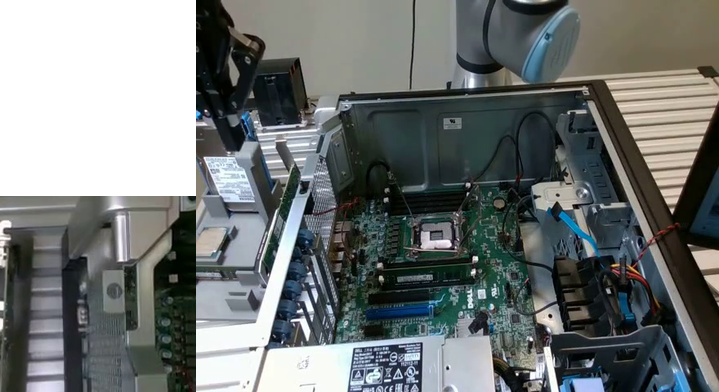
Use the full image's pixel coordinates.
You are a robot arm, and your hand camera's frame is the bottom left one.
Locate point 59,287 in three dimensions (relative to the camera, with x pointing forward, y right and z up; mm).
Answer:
(382, -37, 6)

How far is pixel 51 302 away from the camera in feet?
1.24

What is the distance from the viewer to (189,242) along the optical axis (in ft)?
1.29

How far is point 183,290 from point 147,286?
15.6cm

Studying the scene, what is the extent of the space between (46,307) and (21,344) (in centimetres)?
4.2

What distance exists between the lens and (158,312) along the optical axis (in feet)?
1.25

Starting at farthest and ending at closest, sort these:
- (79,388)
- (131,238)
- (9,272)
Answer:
1. (79,388)
2. (9,272)
3. (131,238)

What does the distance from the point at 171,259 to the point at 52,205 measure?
121 mm

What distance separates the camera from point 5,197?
387 millimetres

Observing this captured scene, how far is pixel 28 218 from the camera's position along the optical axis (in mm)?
388

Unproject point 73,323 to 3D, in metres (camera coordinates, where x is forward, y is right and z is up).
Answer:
(0.363, -0.022, -0.026)

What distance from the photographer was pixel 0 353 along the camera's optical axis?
0.28m

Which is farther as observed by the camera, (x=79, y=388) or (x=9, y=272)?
(x=79, y=388)

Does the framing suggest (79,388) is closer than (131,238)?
No

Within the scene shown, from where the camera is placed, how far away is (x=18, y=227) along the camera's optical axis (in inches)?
15.14

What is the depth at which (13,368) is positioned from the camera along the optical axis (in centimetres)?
35.8
